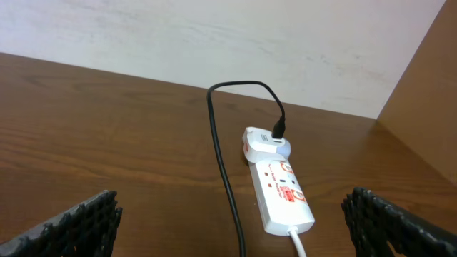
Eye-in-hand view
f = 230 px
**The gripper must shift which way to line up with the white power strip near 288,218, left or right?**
It's right for the white power strip near 288,218.

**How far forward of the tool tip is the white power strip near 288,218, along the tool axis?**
13.9 centimeters from the fingertips.

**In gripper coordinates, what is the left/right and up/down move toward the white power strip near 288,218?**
It's 7.5 centimeters to the right and 14.7 centimeters down in the gripper's frame.

